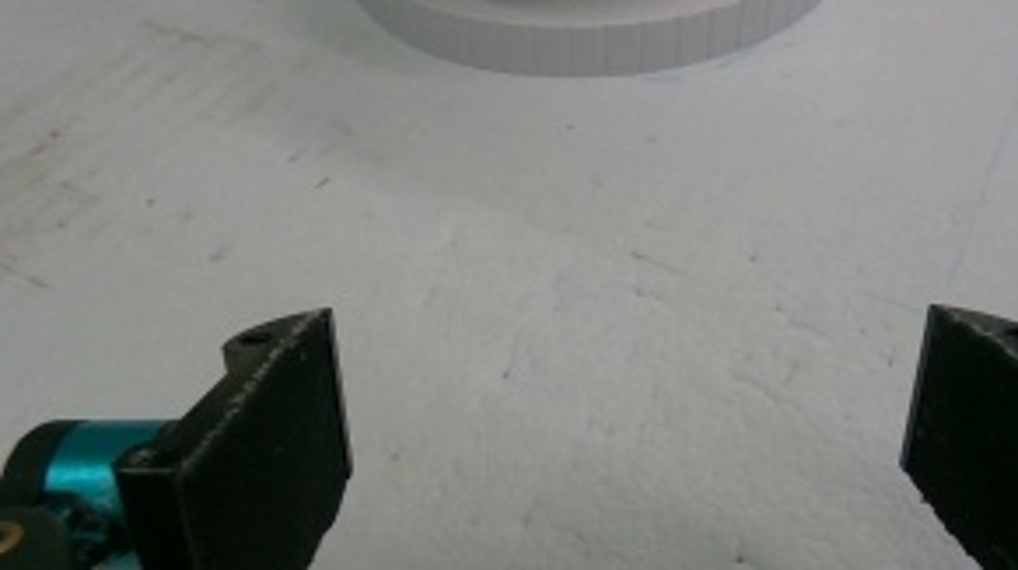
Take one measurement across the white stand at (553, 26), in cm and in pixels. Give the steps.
Actual size ≈ 12.1 cm
Opposite edges: (386, 26), (788, 26)
Size in pixels = 788 - 386 = 402 px
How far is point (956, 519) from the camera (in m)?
0.096
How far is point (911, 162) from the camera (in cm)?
18.8
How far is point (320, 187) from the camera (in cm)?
19.2
